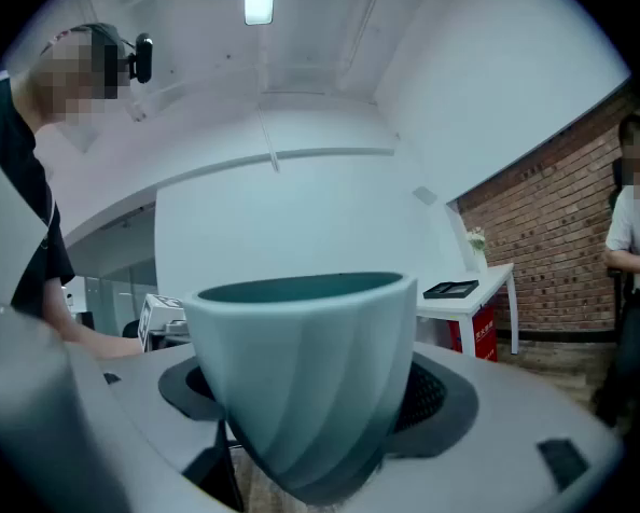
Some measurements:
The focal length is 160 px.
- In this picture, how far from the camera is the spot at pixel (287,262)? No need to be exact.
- Maybe 41 in.
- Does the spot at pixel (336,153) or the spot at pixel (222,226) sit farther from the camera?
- The spot at pixel (336,153) sits farther back.
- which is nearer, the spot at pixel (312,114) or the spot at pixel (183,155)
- The spot at pixel (183,155) is closer.
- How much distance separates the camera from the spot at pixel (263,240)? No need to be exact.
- The camera is 40 in from the spot at pixel (263,240).
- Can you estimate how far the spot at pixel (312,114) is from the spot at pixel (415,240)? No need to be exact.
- My estimate is 60 in.
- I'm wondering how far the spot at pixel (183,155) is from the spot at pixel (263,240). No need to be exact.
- Somewhere around 42 in.
